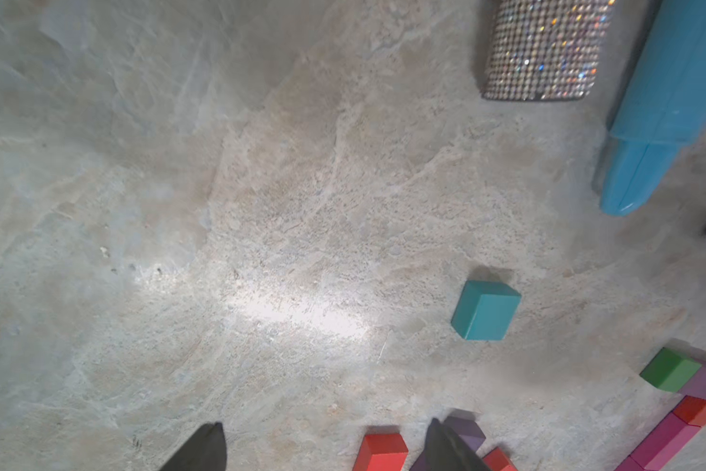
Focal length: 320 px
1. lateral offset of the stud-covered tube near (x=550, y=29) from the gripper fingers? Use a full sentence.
Centering the tool tip on the stud-covered tube near (x=550, y=29) calls for a sideways translation of 77 millimeters to the right.
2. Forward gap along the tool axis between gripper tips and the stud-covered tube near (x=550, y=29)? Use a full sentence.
The forward distance from the fingertips along the approach axis to the stud-covered tube near (x=550, y=29) is 69 millimeters.
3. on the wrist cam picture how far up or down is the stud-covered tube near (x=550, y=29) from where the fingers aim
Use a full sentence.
The up/down move of the end effector in its own frame that lines it up with the stud-covered tube near (x=550, y=29) is 103 millimeters up.
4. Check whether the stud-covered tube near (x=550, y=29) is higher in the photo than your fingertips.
Yes.
